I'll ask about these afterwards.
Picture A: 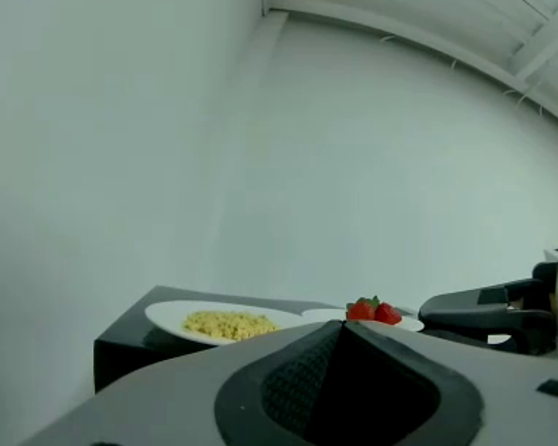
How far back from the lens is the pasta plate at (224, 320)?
About 0.172 meters.
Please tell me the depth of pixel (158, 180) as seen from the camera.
About 0.717 meters.
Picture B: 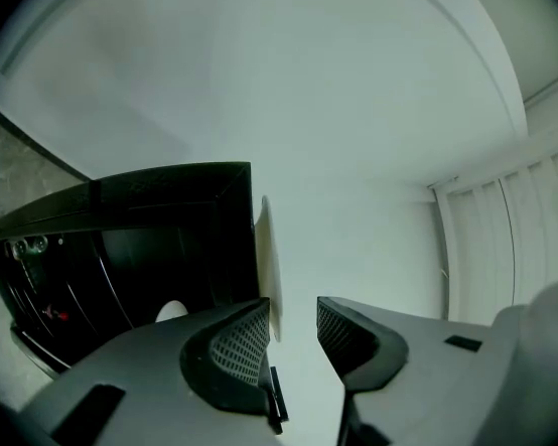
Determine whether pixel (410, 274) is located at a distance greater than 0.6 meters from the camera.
Yes.
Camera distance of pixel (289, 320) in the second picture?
About 0.824 meters.
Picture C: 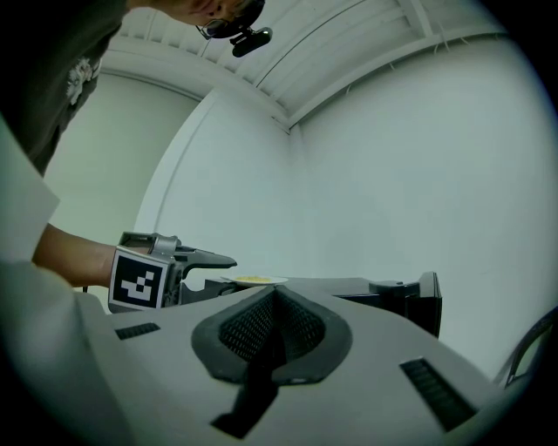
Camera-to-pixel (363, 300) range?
About 0.157 meters.
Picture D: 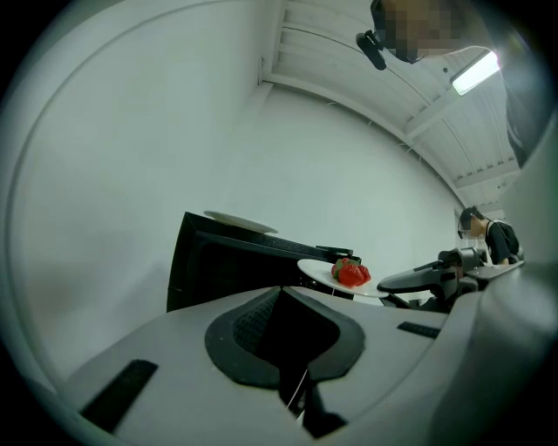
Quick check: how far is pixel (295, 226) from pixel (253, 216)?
About 0.337 meters.
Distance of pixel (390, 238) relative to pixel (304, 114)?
About 1.604 meters.
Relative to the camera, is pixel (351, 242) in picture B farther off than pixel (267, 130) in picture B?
Yes.
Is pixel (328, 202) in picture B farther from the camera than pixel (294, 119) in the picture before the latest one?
No.
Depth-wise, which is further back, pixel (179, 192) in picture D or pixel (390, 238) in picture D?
Pixel (390, 238) in picture D.
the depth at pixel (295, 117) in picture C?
About 1.333 meters.
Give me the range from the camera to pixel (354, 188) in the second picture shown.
About 0.943 meters.
